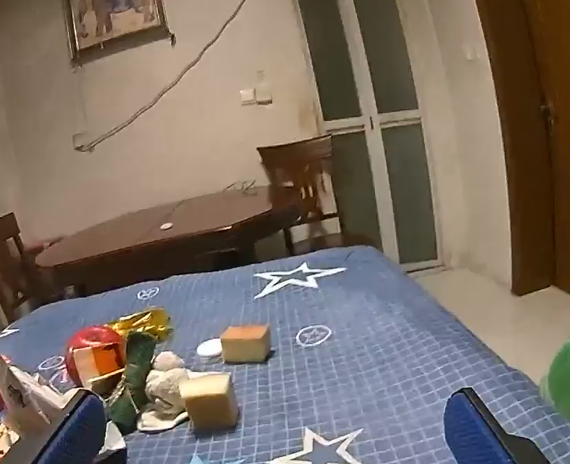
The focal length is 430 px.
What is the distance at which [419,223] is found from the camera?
2.676 metres

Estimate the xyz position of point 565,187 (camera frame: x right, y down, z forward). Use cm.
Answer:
(144.8, -26.0, 184.5)

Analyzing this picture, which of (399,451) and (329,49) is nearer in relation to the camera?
(399,451)

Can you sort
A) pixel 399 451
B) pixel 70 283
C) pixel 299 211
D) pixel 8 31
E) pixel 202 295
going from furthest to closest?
pixel 8 31 > pixel 299 211 > pixel 70 283 > pixel 202 295 > pixel 399 451

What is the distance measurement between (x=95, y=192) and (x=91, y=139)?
12.67 inches

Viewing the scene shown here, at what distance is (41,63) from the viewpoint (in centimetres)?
216.8

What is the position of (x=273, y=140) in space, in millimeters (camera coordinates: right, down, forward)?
(-66, -530, 2409)

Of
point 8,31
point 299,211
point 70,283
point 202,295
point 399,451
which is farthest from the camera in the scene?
point 8,31

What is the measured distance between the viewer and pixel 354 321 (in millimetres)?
489

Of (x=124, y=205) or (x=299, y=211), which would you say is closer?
(x=299, y=211)

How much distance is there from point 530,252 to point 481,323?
52.8 cm

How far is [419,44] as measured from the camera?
7.882 feet

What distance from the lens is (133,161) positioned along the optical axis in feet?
7.698

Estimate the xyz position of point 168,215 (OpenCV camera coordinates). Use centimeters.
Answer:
(-50.4, -7.6, 179.5)

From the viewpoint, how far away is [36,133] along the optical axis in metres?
2.253

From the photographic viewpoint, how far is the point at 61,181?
7.612ft

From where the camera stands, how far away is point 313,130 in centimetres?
242.7

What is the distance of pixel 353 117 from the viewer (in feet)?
8.239

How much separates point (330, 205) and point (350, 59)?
0.916 m

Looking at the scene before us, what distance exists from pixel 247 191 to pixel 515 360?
1.524 metres

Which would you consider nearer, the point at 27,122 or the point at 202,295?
the point at 202,295

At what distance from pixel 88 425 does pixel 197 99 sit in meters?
2.416

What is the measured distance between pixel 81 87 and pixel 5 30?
29.84 inches
